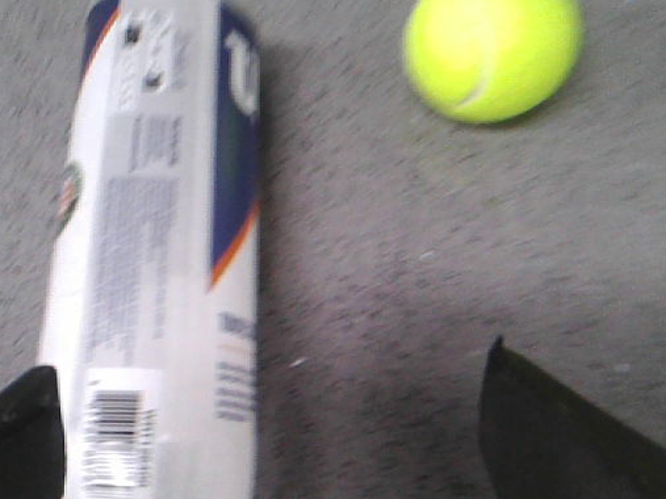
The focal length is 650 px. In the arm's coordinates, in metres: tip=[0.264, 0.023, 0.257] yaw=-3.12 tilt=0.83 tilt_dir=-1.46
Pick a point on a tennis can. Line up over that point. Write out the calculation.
Tennis can: at (159, 271)
Spot straight below the gripper: (316, 485)
Gap right in the image ≈ -0.044 m
Gap up in the image ≈ 0.059 m
Image right, in the arm's axes = (cos(yaw), sin(yaw)) = (cos(-3.12), sin(-3.12)) = (-1.000, -0.022)
Image up, in the arm's axes = (-sin(yaw), cos(yaw)) = (0.022, -1.000)
Move = gap right × image right + gap up × image up = -0.044 × (-1.000, -0.022) + 0.059 × (0.022, -1.000) = (0.045, -0.058) m
Goal = tip + move = (0.264, 0.023) + (0.045, -0.058) = (0.309, -0.035) m
Distance to move = √(0.045² + (-0.058)²) = 0.073 m
Already lined up (within 0.02 m)? 0.073 ≥ 0.02, so no
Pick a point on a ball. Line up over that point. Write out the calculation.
Ball: at (490, 38)
Spot straight below the gripper: (316, 485)
Gap right in the image ≈ 0.077 m
Gap up in the image ≈ 0.148 m
Image right, in the arm's axes = (cos(yaw), sin(yaw)) = (cos(-3.12), sin(-3.12)) = (-1.000, -0.022)
Image up, in the arm's axes = (-sin(yaw), cos(yaw)) = (0.022, -1.000)
Move = gap right × image right + gap up × image up = 0.077 × (-1.000, -0.022) + 0.148 × (0.022, -1.000) = (-0.074, -0.150) m
Goal = tip + move = (0.264, 0.023) + (-0.074, -0.150) = (0.190, -0.127) m
Distance to move = √((-0.074)² + (-0.150)²) = 0.167 m
Already lined up (within 0.02 m)? 0.167 ≥ 0.02, so no
